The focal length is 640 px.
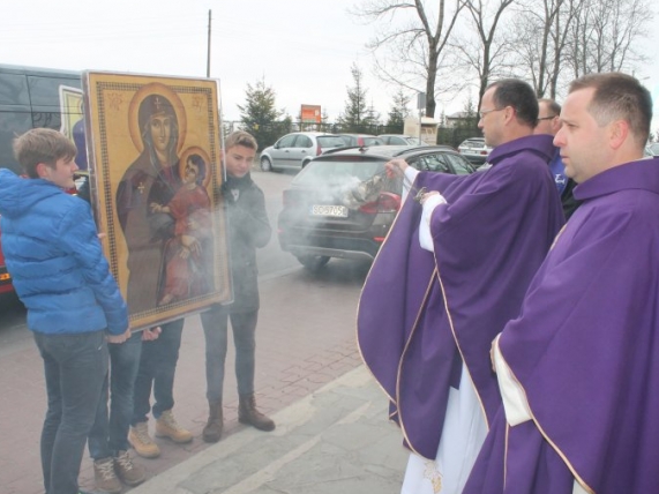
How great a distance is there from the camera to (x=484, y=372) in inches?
103

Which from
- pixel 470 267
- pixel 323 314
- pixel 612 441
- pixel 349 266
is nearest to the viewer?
pixel 612 441

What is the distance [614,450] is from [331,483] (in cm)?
190

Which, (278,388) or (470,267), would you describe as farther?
(278,388)

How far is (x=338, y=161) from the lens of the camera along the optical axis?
7.94 m

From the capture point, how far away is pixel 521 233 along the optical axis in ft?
8.56

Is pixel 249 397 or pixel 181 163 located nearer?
pixel 181 163

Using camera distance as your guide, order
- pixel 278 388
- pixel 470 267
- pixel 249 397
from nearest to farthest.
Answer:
pixel 470 267
pixel 249 397
pixel 278 388

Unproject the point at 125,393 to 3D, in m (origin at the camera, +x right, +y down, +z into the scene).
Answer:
(-1.09, 0.78, 3.38)

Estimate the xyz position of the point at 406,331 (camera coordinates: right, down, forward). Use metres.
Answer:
(0.35, 0.39, 2.91)

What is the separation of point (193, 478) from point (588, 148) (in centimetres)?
259

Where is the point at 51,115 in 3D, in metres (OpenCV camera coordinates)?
(-2.84, -1.34, 6.49)

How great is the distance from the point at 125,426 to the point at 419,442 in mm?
1587

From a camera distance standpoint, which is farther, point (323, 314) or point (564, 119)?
point (323, 314)

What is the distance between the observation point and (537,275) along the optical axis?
202 centimetres

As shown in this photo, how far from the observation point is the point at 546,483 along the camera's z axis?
184 centimetres

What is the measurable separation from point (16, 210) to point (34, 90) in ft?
13.9

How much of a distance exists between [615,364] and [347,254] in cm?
604

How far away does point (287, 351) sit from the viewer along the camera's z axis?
5679 millimetres

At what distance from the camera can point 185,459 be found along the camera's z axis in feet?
11.9

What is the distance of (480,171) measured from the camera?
9.42ft

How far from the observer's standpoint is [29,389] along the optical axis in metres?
4.74

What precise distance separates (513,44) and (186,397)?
104ft
